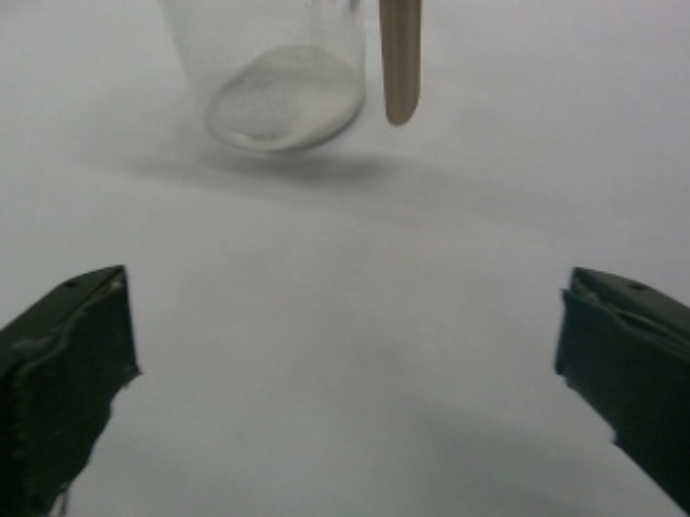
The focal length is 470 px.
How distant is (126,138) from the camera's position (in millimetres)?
215

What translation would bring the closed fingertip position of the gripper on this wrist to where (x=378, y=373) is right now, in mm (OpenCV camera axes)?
(11, 28, 29)

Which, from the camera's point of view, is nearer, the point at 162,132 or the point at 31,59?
the point at 162,132

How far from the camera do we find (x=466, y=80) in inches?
8.95

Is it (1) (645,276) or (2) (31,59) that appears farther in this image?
(2) (31,59)

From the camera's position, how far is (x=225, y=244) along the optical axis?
17.4cm

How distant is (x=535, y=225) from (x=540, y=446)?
0.256 feet

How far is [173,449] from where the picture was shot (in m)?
0.13

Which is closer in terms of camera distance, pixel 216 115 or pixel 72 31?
pixel 216 115

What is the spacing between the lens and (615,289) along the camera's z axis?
82 millimetres

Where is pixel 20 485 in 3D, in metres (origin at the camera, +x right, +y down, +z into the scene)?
(-0.043, 0.030, 0.058)

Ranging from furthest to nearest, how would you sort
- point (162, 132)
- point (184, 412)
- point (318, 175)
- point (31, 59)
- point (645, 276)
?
point (31, 59), point (162, 132), point (318, 175), point (645, 276), point (184, 412)

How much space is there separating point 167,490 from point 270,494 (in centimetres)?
2.9

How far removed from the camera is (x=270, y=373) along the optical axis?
0.14m

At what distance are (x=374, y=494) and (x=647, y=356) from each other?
0.252 ft

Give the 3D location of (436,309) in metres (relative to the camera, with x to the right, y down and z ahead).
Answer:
(0.029, 0.016, 0.154)

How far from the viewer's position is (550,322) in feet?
0.49

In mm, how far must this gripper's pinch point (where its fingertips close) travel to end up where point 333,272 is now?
52

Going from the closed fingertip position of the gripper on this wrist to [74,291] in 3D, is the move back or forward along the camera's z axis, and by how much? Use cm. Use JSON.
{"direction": "back", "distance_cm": 3.7}

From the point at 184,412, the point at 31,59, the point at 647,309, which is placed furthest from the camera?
the point at 31,59

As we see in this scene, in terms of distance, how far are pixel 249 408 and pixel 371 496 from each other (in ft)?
0.14

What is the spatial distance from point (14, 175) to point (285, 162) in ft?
0.42

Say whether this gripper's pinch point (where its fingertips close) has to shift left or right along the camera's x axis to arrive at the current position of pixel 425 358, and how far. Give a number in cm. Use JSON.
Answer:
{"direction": "right", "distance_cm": 2.5}

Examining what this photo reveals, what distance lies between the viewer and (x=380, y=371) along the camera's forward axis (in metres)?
0.14

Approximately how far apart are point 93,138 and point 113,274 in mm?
169

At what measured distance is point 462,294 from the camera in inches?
6.17

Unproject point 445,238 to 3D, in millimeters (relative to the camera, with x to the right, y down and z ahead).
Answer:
(35, -7, 171)
